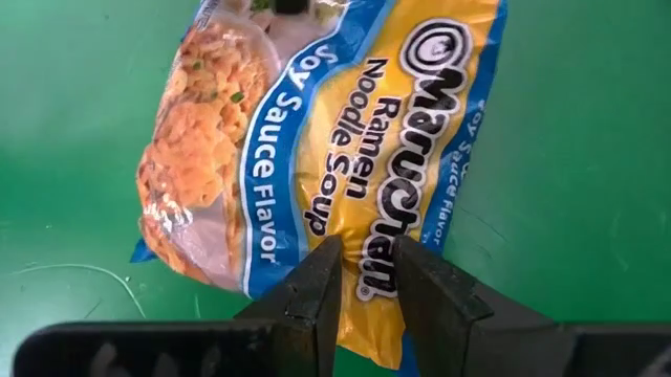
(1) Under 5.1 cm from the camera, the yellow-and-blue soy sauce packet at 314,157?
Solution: Nope.
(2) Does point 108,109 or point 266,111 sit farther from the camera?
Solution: Point 108,109.
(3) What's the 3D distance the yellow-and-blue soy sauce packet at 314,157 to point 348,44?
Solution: Approx. 4.2 cm.
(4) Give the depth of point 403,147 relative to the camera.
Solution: Approx. 11.2 cm.
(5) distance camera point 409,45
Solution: Approx. 11.4 cm.
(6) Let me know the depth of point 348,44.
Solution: Approx. 11.8 cm.
